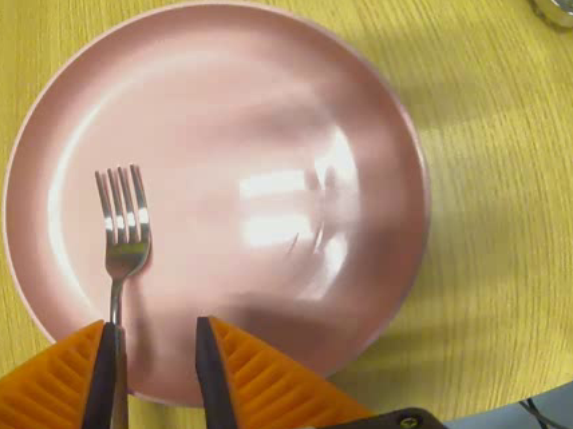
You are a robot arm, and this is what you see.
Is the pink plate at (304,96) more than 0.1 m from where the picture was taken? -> yes
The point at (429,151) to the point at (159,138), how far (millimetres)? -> Close to 133 mm.
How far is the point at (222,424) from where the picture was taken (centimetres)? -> Roughly 9.3 cm.
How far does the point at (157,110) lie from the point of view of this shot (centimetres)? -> 20.9 cm from the camera.
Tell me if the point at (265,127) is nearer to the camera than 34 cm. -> yes
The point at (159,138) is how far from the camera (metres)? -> 0.209 m or so.
